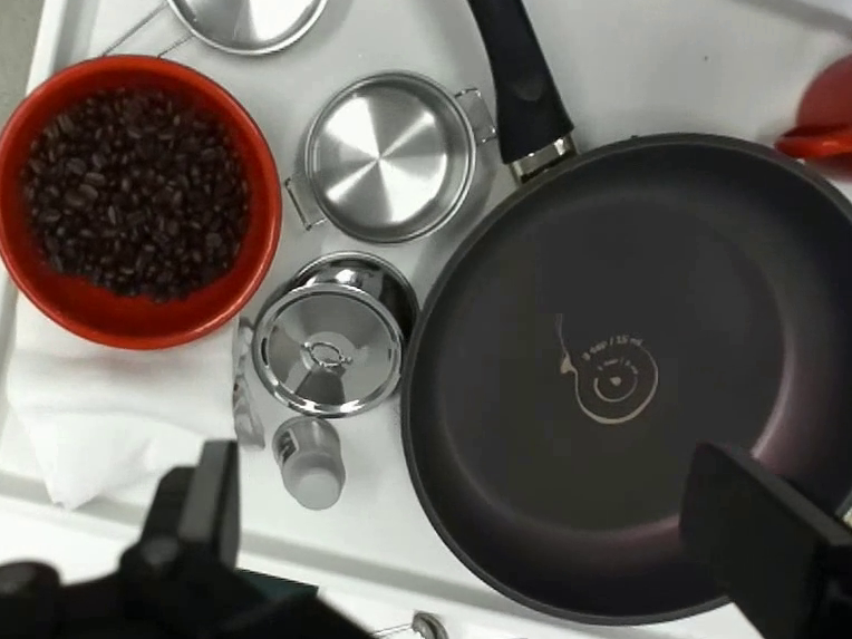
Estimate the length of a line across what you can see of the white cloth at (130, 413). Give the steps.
True span ≈ 13.7 cm
Opposite edges: (8, 401), (232, 423)
Apparent span = √((232 − 8)² + (423 − 401)²) = 225 px
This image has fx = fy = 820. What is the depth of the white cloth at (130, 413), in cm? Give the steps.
Distance = focal length × true span / apparent span = 820 × 13.7 / 225 = 49.9 cm
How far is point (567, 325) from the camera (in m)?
0.544
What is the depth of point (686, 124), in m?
0.514
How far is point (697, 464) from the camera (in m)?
0.159
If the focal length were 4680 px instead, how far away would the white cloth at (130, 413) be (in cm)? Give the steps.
Distance = focal length × true span / apparent span = 4680 × 13.7 / 225 = 285.0 cm
